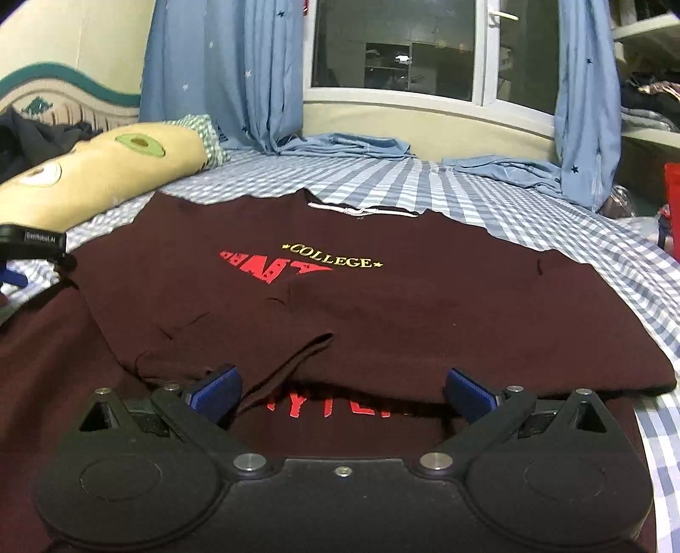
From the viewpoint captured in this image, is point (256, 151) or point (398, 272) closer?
point (398, 272)

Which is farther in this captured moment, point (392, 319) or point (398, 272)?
point (398, 272)

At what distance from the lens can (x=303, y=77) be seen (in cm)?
114.4

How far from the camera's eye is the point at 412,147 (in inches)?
50.70

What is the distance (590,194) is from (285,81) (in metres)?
1.259

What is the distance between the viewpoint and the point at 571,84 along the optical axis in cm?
78.9

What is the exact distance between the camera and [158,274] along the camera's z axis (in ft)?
0.854

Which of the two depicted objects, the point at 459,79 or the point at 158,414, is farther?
the point at 459,79

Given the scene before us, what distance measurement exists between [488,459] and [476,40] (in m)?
1.670

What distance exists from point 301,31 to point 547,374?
1.504 m

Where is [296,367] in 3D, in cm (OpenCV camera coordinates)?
(-2.5, 3.7, 16.0)

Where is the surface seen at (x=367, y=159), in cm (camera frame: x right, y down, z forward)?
(8.7, -52.0, 114.5)

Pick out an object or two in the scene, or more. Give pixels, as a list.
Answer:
- window (395, 47)

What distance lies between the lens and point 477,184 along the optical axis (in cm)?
88.1

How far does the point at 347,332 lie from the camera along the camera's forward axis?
0.193 m

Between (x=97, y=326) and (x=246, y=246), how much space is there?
0.189 metres

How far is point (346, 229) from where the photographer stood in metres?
0.407

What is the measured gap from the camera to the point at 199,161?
0.821m
